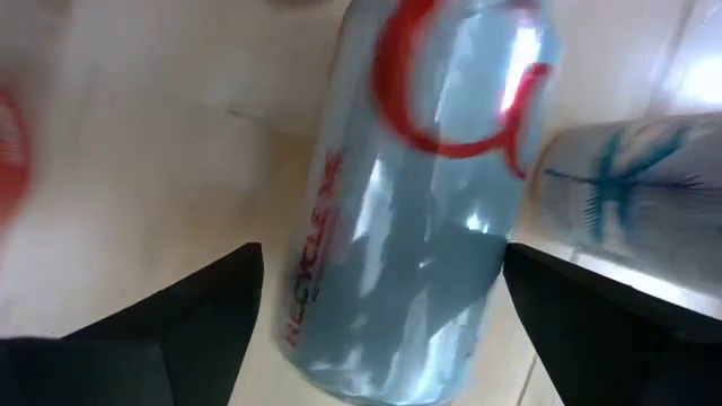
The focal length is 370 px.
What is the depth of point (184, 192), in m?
0.134
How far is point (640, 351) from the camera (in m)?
0.062
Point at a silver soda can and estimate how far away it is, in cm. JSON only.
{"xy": [430, 131], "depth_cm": 8.4}
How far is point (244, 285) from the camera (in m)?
0.089
